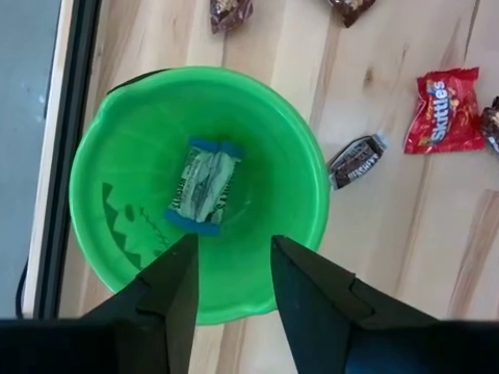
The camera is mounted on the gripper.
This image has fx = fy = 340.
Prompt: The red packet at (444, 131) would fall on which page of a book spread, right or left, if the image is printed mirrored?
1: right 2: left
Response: 2: left

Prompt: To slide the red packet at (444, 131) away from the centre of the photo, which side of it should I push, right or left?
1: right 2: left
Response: 2: left

